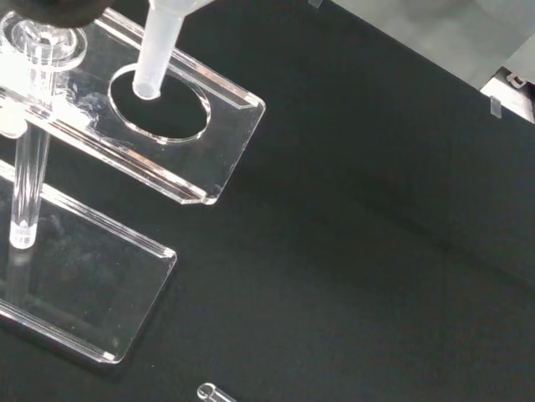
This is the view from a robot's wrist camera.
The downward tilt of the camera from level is 47°.
